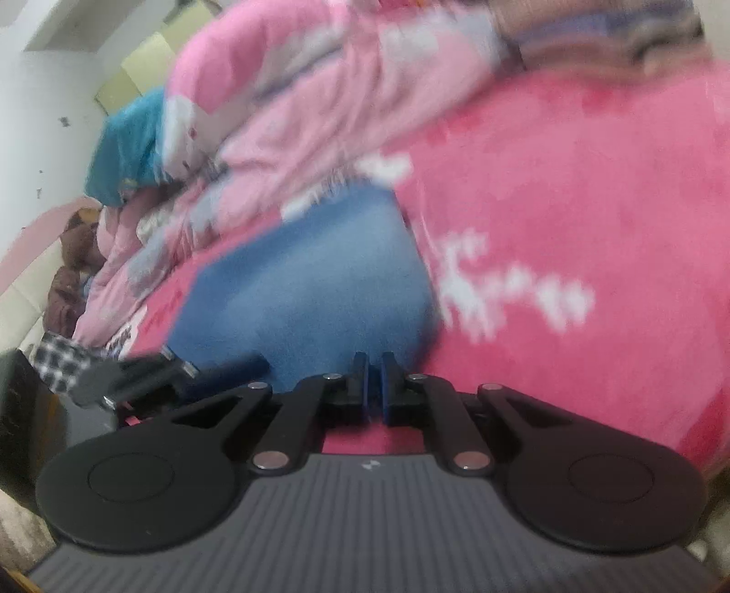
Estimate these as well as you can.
[request] How far is the point at x=592, y=375 from where the picture was taken? I need it in cm.
[reply] 12.1
[request] From this vantage point, how far off is the point at x=628, y=118? I need it in cm.
[reply] 23.3
[request] When you look at this picture and think about how far things are from the camera, which would you say is nearer, the point at x=524, y=449 or the point at x=121, y=103?
[reply] point at x=524, y=449
